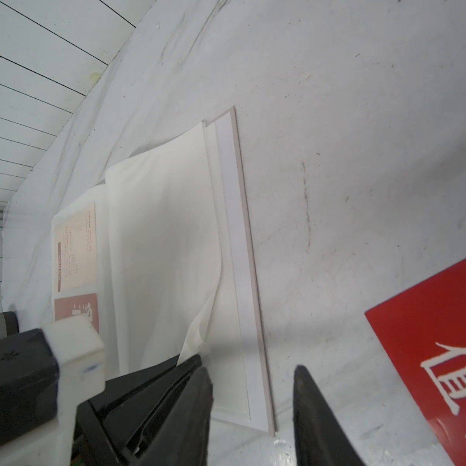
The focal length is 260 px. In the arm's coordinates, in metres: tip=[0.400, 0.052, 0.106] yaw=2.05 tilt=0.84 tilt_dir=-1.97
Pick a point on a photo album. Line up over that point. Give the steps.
Photo album: at (161, 242)
Spot straight below the gripper: (332, 336)
Error right in the picture ≈ -0.177 m
Error up in the picture ≈ 0.067 m
Picture right, in the arm's axes = (cos(yaw), sin(yaw)) = (cos(2.05), sin(2.05)) = (-0.461, 0.887)
Picture up, in the arm's axes = (-sin(yaw), cos(yaw)) = (-0.887, -0.461)
Move = error right × picture right + error up × picture up = -0.177 × (-0.461, 0.887) + 0.067 × (-0.887, -0.461) = (0.022, -0.188) m
New position = tip + move = (0.400, 0.052) + (0.022, -0.188) = (0.422, -0.136) m
Length of the move = √(0.022² + (-0.188)²) = 0.189 m
Already lined up (within 0.02 m)? 0.189 ≥ 0.02, so no
